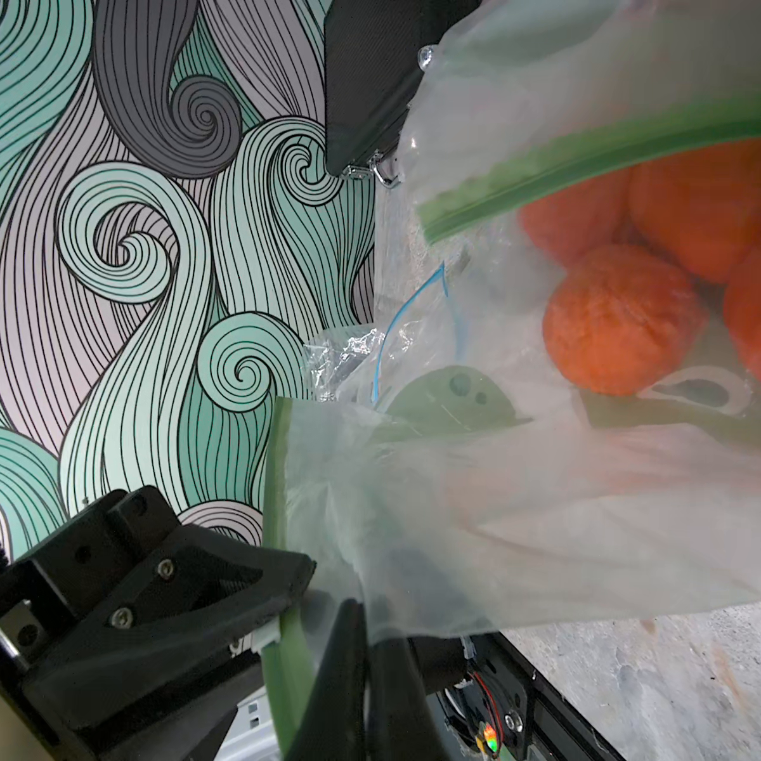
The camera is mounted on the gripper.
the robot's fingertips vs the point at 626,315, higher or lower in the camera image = lower
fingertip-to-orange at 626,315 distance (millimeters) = 172
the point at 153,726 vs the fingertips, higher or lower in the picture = lower
